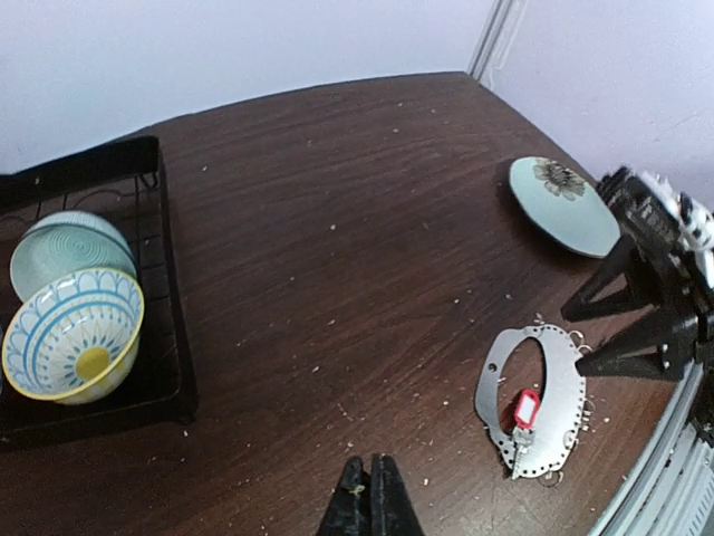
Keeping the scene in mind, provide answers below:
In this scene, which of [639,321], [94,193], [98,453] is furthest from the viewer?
[94,193]

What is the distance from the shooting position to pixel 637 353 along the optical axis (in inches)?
7.79

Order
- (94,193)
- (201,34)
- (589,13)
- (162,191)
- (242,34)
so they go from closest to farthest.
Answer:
(162,191) < (94,193) < (201,34) < (242,34) < (589,13)

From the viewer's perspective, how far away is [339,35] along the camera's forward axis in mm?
516

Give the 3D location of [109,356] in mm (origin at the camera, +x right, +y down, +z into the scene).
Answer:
(-205, 61, 246)

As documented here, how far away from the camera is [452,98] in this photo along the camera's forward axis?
634 mm

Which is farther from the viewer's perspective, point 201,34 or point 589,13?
point 589,13

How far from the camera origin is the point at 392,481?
0.08m

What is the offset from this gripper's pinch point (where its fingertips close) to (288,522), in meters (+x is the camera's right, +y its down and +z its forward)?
(-0.060, 0.127, 0.141)

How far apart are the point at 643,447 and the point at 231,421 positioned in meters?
0.43

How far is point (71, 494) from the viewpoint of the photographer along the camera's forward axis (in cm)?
19.9

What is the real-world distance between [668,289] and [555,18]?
67.5 cm

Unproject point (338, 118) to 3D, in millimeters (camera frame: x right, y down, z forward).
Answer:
(-43, -235, 516)

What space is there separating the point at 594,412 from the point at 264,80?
625 millimetres

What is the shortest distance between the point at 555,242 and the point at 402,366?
0.953ft

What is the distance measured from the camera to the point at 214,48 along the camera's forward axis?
1.378 ft

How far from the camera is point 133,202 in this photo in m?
0.35

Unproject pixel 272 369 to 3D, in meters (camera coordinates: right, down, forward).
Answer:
(-0.079, 0.075, 0.300)

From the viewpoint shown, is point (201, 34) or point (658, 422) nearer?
point (658, 422)

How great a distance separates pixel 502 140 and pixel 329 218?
36.9 centimetres

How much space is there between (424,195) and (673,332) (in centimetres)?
33.7

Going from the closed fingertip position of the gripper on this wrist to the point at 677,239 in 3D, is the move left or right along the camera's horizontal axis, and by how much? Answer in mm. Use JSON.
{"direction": "right", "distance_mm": 165}

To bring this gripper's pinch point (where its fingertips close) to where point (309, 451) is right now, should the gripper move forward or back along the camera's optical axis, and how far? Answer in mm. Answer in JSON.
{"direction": "forward", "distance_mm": 175}

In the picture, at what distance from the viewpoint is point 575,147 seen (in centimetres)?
66.4

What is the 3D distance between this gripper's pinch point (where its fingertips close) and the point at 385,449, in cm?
20.6

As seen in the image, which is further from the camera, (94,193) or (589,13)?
(589,13)

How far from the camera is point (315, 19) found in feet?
1.54
